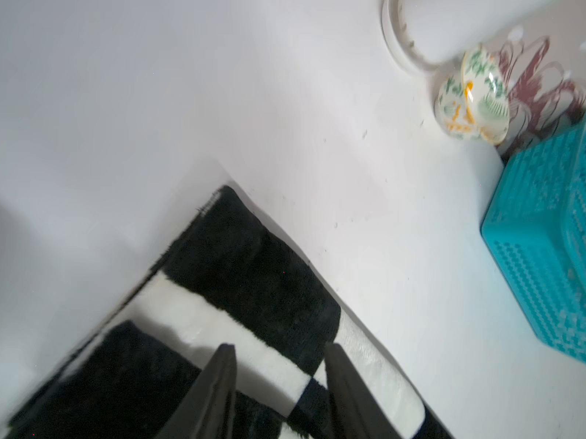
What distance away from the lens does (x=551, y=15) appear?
352 mm

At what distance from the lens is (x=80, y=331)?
150 millimetres

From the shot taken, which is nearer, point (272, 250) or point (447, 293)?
point (272, 250)

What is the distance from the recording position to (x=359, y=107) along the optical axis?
28.6 cm

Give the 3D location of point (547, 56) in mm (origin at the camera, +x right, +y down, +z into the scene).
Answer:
(384, -230, 380)

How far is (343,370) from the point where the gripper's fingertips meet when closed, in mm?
26

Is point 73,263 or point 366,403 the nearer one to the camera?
point 366,403

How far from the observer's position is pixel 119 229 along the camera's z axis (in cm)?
16.3

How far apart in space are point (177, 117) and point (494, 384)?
545 millimetres

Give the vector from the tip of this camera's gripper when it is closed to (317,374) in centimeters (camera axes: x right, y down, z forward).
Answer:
(2.2, 6.4, 9.8)

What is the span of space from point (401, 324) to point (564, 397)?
52.4 cm

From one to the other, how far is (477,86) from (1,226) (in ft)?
1.74

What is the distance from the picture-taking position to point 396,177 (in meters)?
0.31

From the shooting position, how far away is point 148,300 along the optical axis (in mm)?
145

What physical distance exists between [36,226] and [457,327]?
45.8 cm

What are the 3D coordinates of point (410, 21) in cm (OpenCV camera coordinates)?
(13.7, -21.6, 28.8)

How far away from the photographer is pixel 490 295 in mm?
404

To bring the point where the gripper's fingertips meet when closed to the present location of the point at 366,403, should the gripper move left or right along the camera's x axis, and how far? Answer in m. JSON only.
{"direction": "right", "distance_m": 0.023}

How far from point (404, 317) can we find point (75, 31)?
0.38 metres

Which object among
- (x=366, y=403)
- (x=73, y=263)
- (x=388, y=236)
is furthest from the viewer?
(x=388, y=236)

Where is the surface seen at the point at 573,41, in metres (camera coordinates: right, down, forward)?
(0.397, -0.236, 0.357)

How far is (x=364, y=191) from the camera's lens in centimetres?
28.0

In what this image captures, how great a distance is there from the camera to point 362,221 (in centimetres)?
27.6

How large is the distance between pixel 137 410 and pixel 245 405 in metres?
0.06

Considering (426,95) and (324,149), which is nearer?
(324,149)

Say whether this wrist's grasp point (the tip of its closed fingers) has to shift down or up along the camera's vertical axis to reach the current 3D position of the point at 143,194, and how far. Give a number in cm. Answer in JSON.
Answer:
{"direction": "up", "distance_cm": 6.6}

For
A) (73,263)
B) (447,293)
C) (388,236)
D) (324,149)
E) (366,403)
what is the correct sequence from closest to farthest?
1. (366,403)
2. (73,263)
3. (324,149)
4. (388,236)
5. (447,293)
